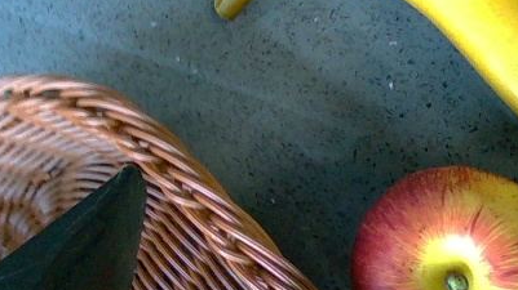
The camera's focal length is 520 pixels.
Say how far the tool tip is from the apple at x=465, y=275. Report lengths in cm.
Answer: 8.0 cm
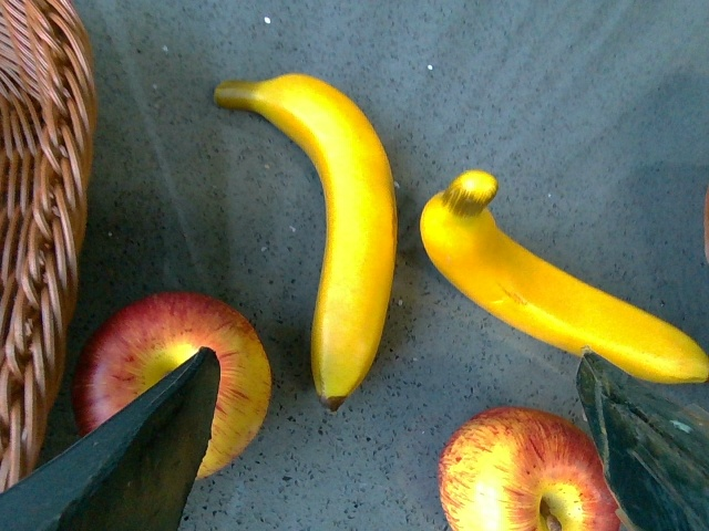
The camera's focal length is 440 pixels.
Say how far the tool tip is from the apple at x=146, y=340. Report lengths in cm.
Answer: 10.1 cm
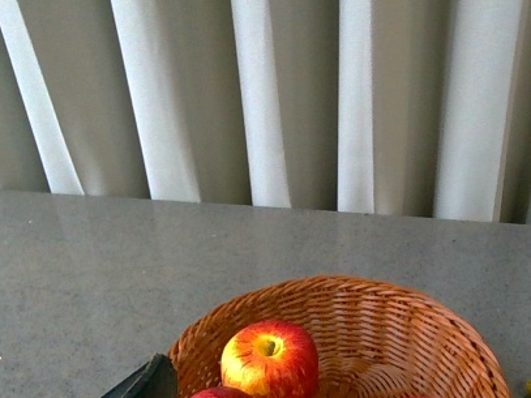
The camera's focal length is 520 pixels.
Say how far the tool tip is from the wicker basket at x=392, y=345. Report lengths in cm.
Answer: 33.4 cm
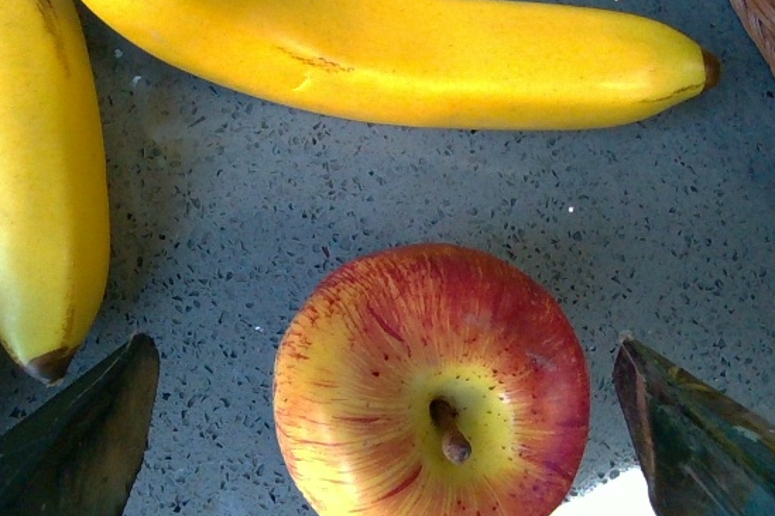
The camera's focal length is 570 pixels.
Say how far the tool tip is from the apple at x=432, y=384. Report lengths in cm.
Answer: 2.2 cm
